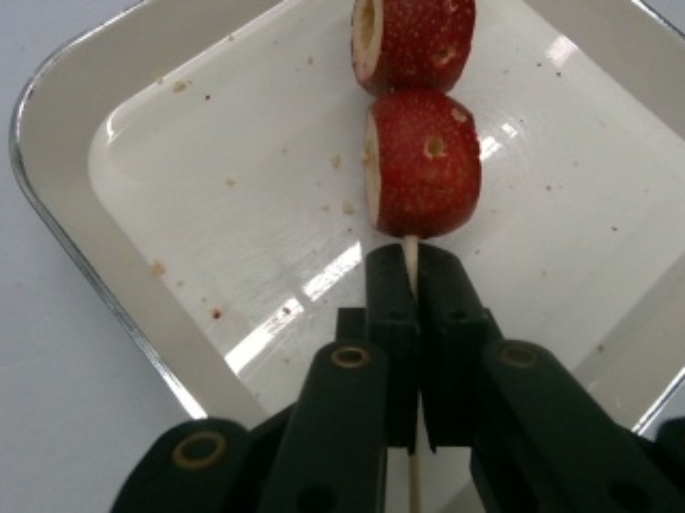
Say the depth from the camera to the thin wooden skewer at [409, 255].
92mm.
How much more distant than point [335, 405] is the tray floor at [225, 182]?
60mm.
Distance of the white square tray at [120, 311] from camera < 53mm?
No.
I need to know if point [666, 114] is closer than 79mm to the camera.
No.
